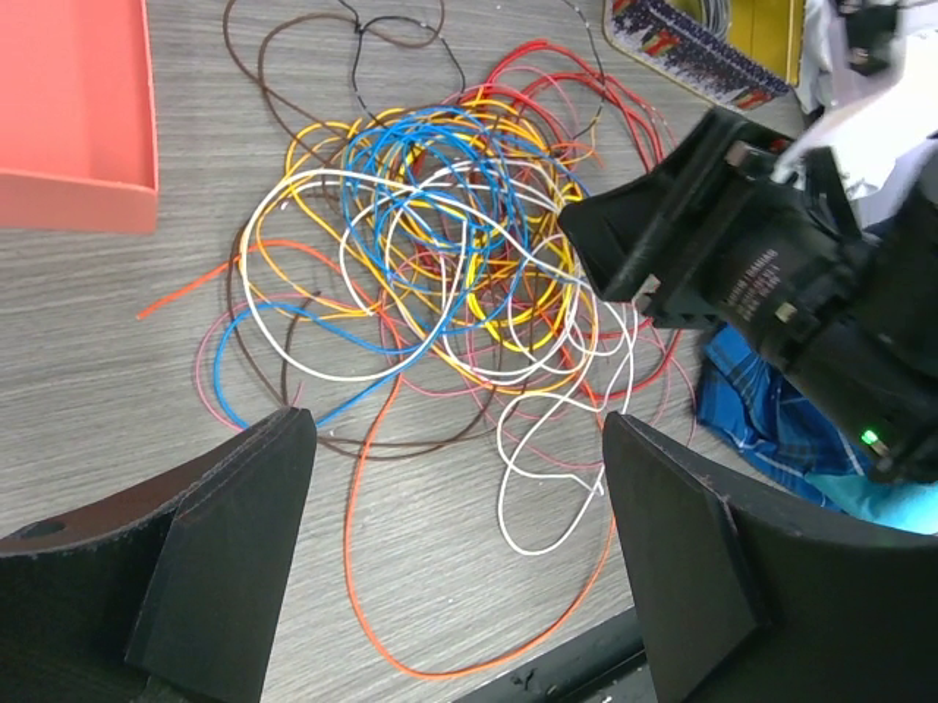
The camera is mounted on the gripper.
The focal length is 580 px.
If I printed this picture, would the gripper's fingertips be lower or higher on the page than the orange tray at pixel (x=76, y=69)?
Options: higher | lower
lower

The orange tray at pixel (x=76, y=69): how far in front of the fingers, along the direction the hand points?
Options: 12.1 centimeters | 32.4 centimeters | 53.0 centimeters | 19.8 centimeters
19.8 centimeters

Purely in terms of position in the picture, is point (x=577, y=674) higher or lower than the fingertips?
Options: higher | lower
lower

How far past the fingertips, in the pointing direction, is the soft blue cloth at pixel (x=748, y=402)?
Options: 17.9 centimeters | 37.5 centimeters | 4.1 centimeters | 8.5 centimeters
17.9 centimeters

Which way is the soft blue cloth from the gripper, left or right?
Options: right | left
right

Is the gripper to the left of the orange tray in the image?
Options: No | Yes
No

